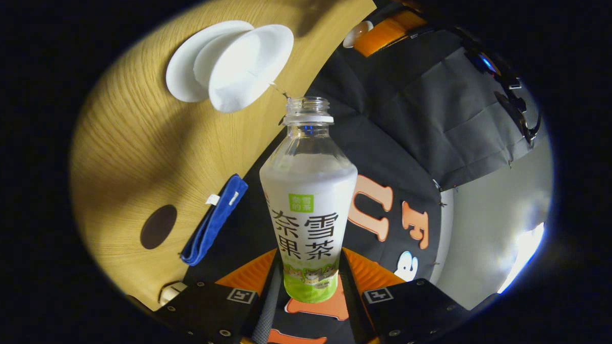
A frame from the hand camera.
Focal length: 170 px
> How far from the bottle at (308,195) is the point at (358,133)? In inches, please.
28.7 inches.
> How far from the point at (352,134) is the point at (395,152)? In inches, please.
10.2 inches.
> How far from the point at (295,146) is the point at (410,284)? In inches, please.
4.5 inches.
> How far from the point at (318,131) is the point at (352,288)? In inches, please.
4.3 inches.
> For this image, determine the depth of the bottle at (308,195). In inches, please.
3.0 inches.
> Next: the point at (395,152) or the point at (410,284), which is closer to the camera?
The point at (410,284).
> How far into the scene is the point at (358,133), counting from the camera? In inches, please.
28.6 inches.
